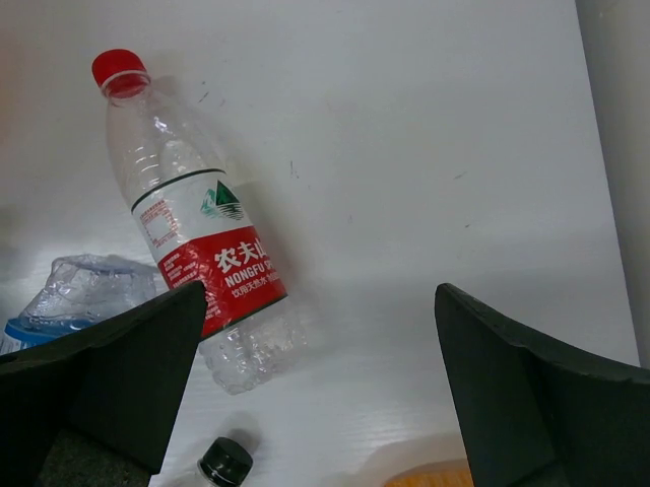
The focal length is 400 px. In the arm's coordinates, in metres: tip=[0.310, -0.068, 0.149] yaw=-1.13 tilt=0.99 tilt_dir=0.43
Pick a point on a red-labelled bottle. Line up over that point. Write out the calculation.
Red-labelled bottle: pixel (198, 223)
Spot straight below the gripper: (324, 290)
Error right in the picture ≈ -0.070 m
Error up in the picture ≈ 0.037 m
Picture right, in the arm's axes = (cos(yaw), sin(yaw)) = (cos(-1.13), sin(-1.13)) = (0.427, -0.904)
Picture up, in the arm's axes = (-sin(yaw), cos(yaw)) = (0.904, 0.427)
Move = error right × picture right + error up × picture up = -0.070 × (0.427, -0.904) + 0.037 × (0.904, 0.427) = (0.004, 0.079) m
Goal = tip + move = (0.310, -0.068) + (0.004, 0.079) = (0.314, 0.011) m
Distance to move = √(0.004² + 0.079²) = 0.079 m
Already lined up (within 0.02 m)? 0.079 ≥ 0.02, so no
